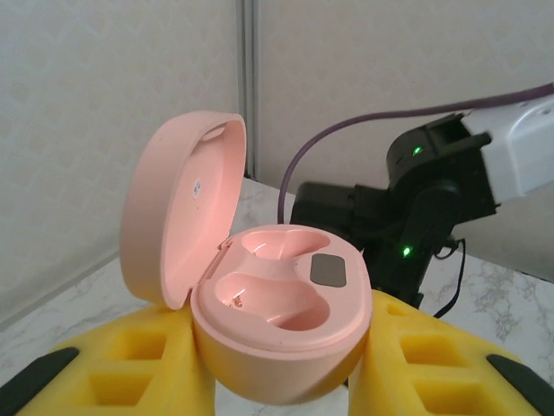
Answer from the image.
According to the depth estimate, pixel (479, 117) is 25 cm from the camera.
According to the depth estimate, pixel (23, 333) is 49 cm from the camera.
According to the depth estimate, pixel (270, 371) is 6 cm from the camera.
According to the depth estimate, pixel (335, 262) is 9 cm from the camera.
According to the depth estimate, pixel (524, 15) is 52 cm from the camera.
